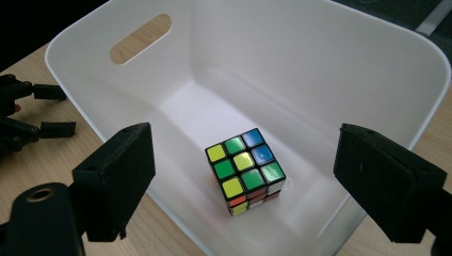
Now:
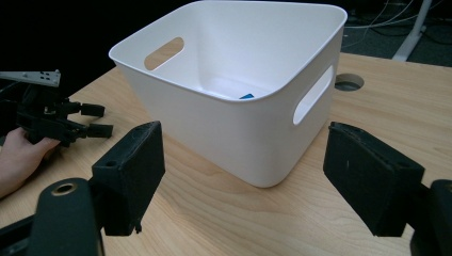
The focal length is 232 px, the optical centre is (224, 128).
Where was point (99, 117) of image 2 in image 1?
[58, 102]
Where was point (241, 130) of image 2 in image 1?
out of view
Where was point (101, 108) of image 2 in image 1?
[60, 89]
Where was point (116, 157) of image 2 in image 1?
on the gripper
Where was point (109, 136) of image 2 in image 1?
[70, 134]
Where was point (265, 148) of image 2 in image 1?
out of view
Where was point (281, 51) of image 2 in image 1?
[309, 67]
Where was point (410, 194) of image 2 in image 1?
on the gripper
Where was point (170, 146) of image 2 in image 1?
hidden
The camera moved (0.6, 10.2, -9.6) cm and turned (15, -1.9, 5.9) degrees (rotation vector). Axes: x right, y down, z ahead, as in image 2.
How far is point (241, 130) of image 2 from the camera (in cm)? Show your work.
Match in image 1: out of view, so can't triangulate
Estimated depth: about 19.7 cm
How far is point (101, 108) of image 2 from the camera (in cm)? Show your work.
Match in image 1: (60, 89)
Lens distortion: small
With the camera's turn undone = (60, 89) rotated by (-15, 1.9, -5.9) degrees = (71, 167)
Shift in y = 167 - 108 = 59 px
Pixels from centre = 167 - 128 = 39 px
Depth = (focal length * move down - pixels from centre * move ahead) / shift = (232 * 10.2 - 39 * (-9.6)) / 59 = (2366.4 - (-374.4)) / 59 = 2740.8 / 59 = 46.5 cm
